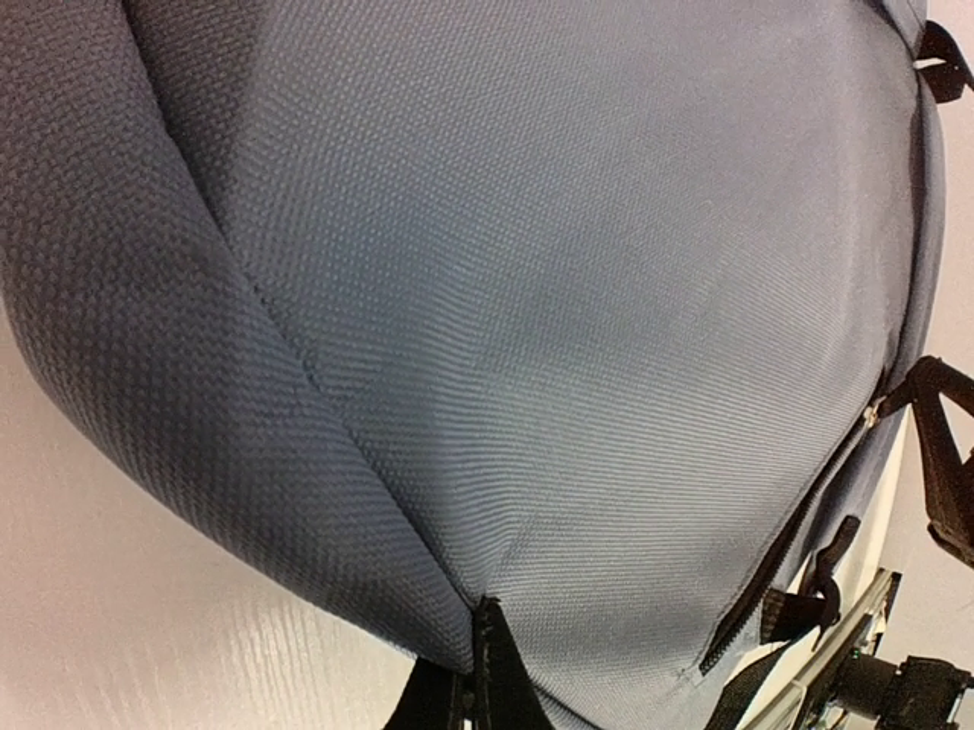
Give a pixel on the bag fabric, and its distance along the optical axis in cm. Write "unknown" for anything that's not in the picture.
[577, 306], 10.6 cm
